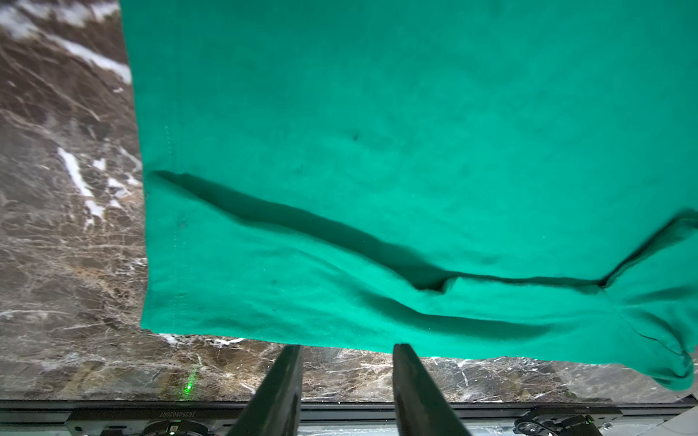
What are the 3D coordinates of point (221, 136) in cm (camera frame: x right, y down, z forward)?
(-6.4, -4.0, 12.6)

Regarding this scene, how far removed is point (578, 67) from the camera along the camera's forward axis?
127 millimetres

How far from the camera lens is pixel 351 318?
0.668 feet

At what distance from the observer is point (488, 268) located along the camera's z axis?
0.199 meters

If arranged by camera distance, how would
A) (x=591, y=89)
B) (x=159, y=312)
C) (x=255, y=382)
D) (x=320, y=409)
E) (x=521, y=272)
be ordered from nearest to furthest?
(x=591, y=89), (x=159, y=312), (x=521, y=272), (x=255, y=382), (x=320, y=409)

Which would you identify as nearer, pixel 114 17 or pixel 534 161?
pixel 114 17

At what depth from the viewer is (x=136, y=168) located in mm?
134

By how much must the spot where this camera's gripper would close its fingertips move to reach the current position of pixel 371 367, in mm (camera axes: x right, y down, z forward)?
(28, 106, 178)

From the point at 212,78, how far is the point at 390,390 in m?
0.348

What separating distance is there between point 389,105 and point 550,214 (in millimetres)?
145

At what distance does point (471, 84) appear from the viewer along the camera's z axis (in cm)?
12.7

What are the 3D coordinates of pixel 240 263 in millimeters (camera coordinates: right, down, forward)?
(-71, 28, 165)

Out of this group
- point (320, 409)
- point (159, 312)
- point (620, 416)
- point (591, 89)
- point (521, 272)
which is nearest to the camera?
point (591, 89)

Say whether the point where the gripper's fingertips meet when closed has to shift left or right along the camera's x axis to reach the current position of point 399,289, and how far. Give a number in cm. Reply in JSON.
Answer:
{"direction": "right", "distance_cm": 4.0}

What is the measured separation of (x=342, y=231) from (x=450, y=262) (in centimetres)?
9.2

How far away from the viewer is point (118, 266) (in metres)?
0.166

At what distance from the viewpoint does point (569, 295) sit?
222mm

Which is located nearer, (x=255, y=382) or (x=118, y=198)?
(x=118, y=198)

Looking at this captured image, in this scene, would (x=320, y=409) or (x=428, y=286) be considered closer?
(x=428, y=286)

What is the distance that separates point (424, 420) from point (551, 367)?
0.391 meters

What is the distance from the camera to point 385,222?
16.5cm

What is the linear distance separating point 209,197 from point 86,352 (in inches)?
7.86

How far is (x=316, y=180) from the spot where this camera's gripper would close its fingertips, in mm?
88

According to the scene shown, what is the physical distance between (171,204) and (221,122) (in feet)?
0.184

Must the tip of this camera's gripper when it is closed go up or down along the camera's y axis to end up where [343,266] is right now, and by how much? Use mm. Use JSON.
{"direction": "up", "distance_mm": 19}

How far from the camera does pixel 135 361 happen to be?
0.222 metres

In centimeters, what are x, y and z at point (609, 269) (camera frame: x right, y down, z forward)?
(23.5, 4.3, 21.8)
